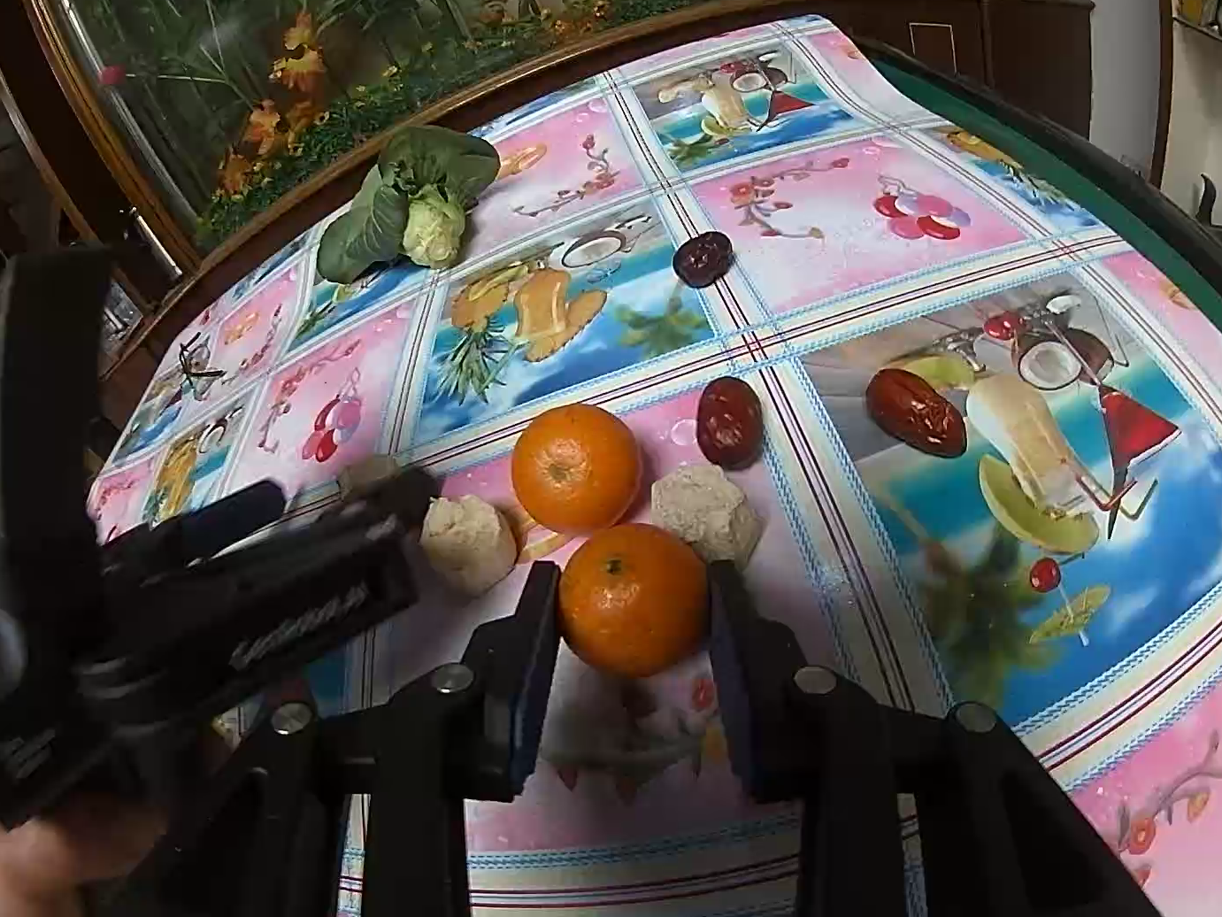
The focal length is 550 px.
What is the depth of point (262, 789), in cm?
4.8
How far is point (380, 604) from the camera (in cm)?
10.5
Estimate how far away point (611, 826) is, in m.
0.10
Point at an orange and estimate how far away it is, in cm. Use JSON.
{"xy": [633, 594], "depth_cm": 10.1}
